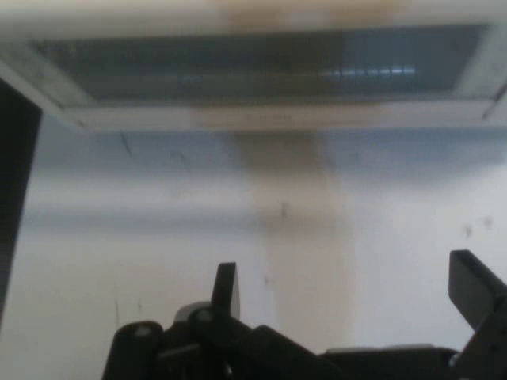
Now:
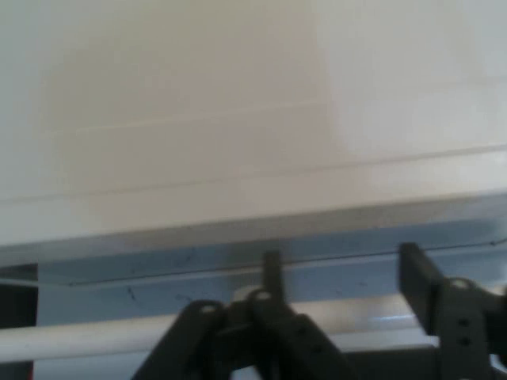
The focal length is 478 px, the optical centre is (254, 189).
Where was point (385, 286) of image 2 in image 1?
[381, 161]
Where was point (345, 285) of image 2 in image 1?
[340, 157]
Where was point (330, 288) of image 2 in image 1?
[325, 158]
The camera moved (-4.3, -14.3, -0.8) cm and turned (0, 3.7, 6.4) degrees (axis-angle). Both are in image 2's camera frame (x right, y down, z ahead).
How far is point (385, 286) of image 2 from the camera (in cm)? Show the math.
Match in image 1: (381, 161)
Lens distortion: small
Without the rotation = (381, 161) rotated by (0, -3.7, -6.4) degrees = (345, 149)
Disparity in y = 149 - 286 = -137 px
Pixels from centre = 149 - 189 = -40 px
Depth = (focal length * move down - pixels from centre * move ahead) / disparity = (478 * (-14.3) - (-40) * (-0.8)) / (-137) = (-6835.4 - 32) / (-137) = -6867.4 / (-137) = 50.1 cm
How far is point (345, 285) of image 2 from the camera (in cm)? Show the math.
Match in image 1: (340, 157)
Lens distortion: small
Without the rotation = (340, 157) rotated by (0, -3.7, -6.4) degrees = (304, 150)
Disparity in y = 150 - 285 = -135 px
Pixels from centre = 150 - 189 = -39 px
Depth = (focal length * move down - pixels from centre * move ahead) / disparity = (478 * (-14.3) - (-39) * (-0.8)) / (-135) = (-6835.4 - 31.2) / (-135) = -6866.6 / (-135) = 50.9 cm
